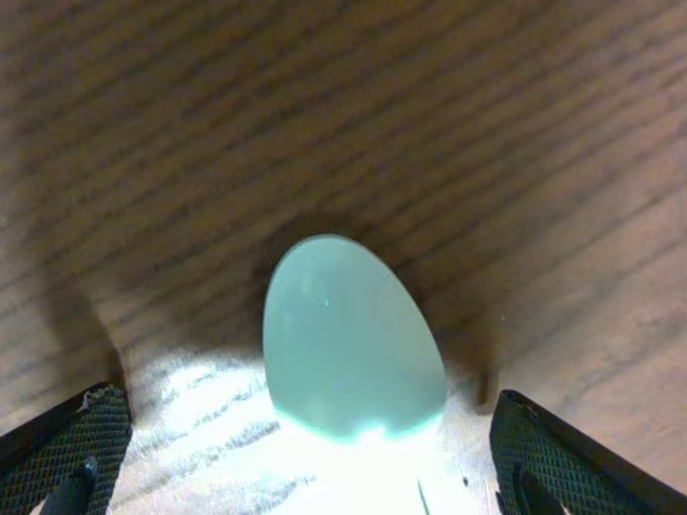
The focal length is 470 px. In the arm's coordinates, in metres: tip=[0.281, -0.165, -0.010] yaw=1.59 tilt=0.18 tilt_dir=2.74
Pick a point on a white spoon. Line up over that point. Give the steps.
White spoon: pixel (352, 336)
Spot straight below the gripper: (301, 426)
Gap right in the image ≈ 0.009 m
Gap up in the image ≈ 0.022 m
Image right, in the arm's axes = (cos(yaw), sin(yaw)) = (cos(1.59), sin(1.59)) = (-0.019, 1.000)
Image up, in the arm's axes = (-sin(yaw), cos(yaw)) = (-1.000, -0.019)
Move = gap right × image right + gap up × image up = 0.009 × (-0.019, 1.000) + 0.022 × (-1.000, -0.019) = (-0.022, 0.009) m
Goal = tip + move = (0.281, -0.165) + (-0.022, 0.009) = (0.259, -0.156) m
Distance to move = √((-0.022)² + 0.009²) = 0.024 m
Already lined up (within 0.02 m)? 0.024 ≥ 0.02, so no
